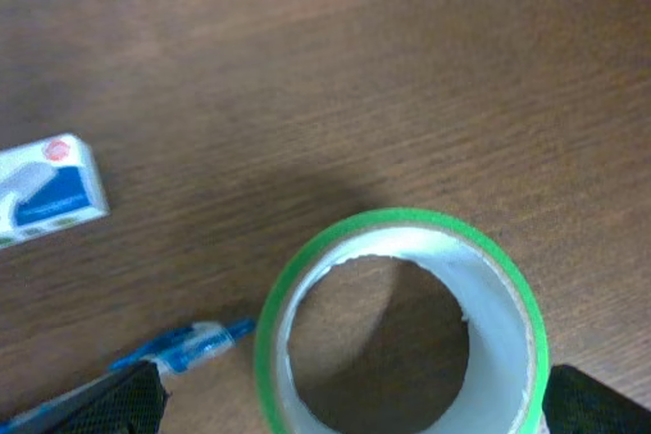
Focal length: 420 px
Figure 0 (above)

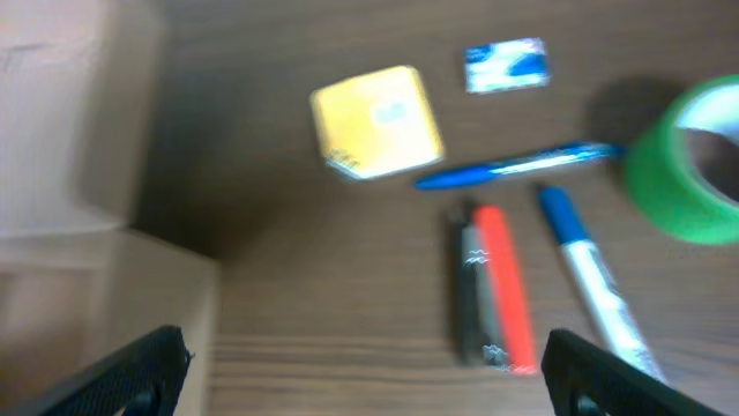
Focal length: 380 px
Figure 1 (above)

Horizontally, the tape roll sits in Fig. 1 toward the right.
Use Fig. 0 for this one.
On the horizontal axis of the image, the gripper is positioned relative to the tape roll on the left.
